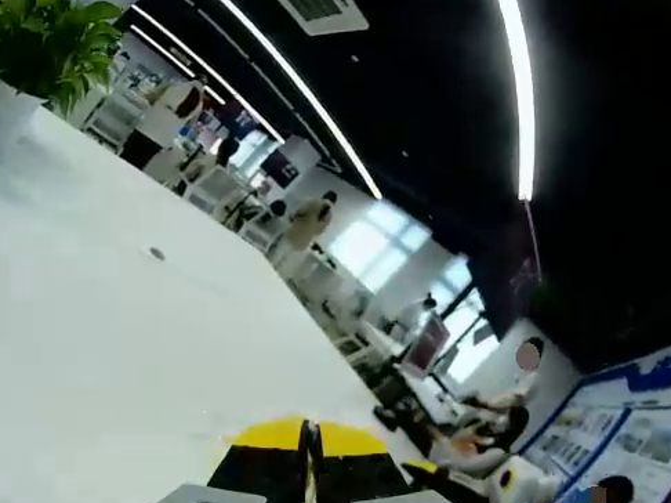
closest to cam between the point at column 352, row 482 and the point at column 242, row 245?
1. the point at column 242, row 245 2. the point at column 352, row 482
2
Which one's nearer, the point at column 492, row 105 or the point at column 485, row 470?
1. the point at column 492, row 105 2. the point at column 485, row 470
2
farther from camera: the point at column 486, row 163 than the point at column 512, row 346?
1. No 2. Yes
1
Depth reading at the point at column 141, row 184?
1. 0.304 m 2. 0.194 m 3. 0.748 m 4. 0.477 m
3
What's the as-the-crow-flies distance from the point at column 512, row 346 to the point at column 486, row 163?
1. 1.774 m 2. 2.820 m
2
